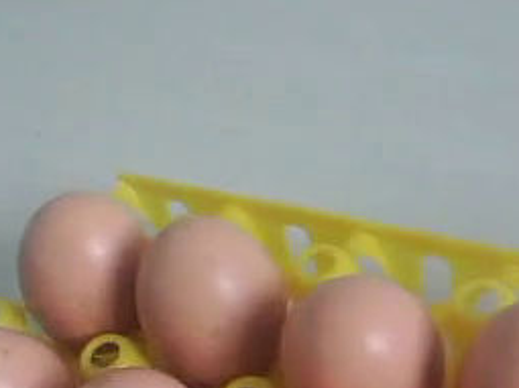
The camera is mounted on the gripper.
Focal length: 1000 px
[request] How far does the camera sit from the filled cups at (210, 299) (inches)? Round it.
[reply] 10 in
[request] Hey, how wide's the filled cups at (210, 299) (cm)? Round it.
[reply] 4 cm
